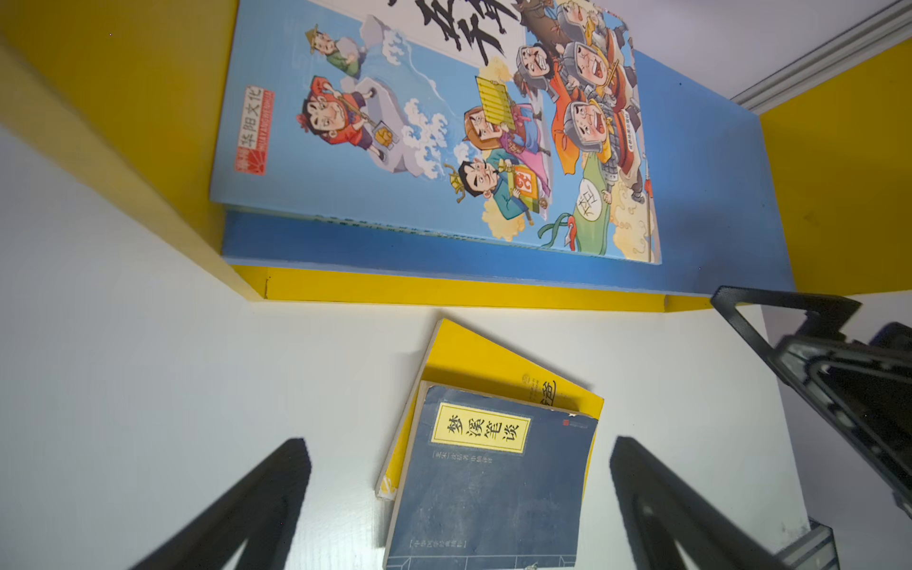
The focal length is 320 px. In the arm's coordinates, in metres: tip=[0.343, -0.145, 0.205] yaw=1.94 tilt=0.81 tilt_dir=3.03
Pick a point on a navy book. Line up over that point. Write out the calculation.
Navy book: pixel (493, 493)
Where the gripper would land: (357, 389)
Error right in the image ~ 0.117 m
Error up in the image ~ -0.085 m
Image right, in the arm's axes = (cos(yaw), sin(yaw)) = (cos(1.94), sin(1.94)) = (-0.361, 0.933)
Image up, in the arm's axes = (-sin(yaw), cos(yaw)) = (-0.933, -0.361)
Move = error right * image right + error up * image up = 0.117 * (-0.361, 0.933) + (-0.085) * (-0.933, -0.361) = (0.037, 0.140) m
Target = tip + move = (0.343, -0.145) + (0.037, 0.140) = (0.380, -0.005) m
Length of the move = sqrt(0.037**2 + 0.140**2) = 0.145 m
Lined up to begin with (within 0.02 m)? 0.145 >= 0.02, so no
